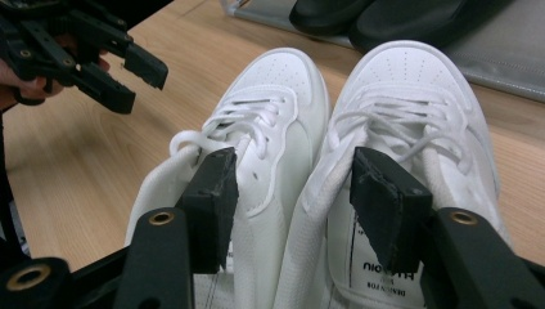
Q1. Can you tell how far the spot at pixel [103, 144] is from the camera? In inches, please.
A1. ~12.6 inches

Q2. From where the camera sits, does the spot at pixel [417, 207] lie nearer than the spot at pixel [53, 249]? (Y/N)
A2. Y

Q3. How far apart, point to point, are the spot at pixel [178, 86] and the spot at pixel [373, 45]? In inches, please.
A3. ~9.1 inches

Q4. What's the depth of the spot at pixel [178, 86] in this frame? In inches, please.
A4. ~13.7 inches

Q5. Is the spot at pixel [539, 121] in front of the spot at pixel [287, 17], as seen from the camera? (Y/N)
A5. Y

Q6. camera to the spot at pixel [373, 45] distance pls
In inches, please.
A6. ~10.0 inches

